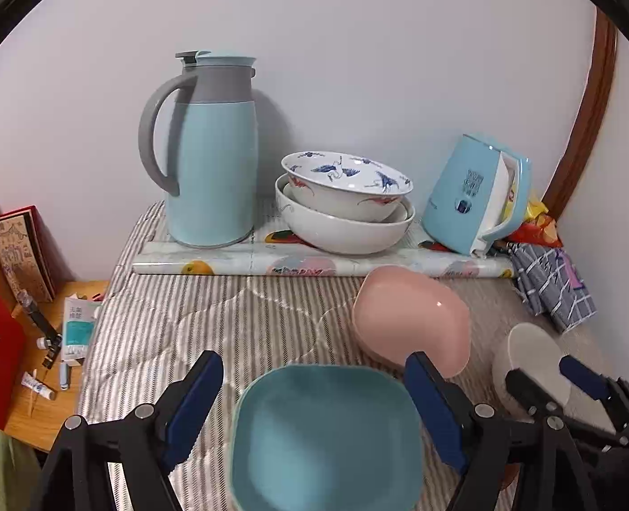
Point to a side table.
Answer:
[60,414]

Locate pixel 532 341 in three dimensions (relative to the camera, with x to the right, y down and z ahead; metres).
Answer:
(0.283, 0.103, 0.260)

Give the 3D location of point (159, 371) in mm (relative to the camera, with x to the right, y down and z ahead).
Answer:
(-146, 105, 212)

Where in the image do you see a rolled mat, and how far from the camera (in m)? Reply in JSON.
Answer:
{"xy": [319, 264], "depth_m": 0.328}

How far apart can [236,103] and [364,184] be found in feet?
0.796

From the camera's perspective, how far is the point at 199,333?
0.253m

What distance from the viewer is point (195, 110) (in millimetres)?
243

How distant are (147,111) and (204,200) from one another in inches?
5.04

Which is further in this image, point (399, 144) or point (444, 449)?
point (399, 144)

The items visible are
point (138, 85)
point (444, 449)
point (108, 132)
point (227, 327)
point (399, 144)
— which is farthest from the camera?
point (399, 144)

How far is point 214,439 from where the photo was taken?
177 mm

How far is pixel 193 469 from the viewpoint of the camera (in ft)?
0.502

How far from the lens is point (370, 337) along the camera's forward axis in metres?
0.287

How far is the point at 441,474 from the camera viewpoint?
0.173 m

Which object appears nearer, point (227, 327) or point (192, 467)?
point (192, 467)

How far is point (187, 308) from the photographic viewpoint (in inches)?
10.69

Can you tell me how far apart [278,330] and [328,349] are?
5.5cm

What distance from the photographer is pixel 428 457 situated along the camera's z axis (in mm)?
187

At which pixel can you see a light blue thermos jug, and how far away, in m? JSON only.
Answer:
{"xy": [211, 149], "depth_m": 0.271}

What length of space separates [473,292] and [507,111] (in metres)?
0.405

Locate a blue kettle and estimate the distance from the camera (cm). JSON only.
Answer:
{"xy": [476, 194], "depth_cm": 38.0}

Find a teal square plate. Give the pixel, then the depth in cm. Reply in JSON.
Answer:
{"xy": [325, 452], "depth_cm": 17.6}
